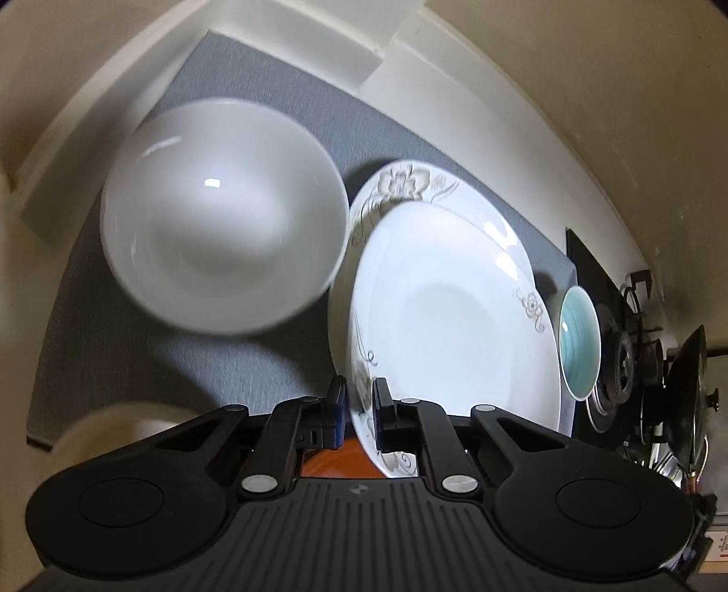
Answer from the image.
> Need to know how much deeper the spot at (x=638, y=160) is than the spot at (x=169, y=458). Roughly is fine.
About 29cm.
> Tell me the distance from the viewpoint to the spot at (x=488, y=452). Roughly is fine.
About 8cm.
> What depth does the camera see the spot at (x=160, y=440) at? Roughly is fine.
About 7cm.
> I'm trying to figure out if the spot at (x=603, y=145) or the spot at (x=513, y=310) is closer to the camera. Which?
The spot at (x=513, y=310).
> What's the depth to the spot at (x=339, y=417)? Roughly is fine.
About 10cm.
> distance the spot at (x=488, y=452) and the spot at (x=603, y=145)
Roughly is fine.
About 50cm.
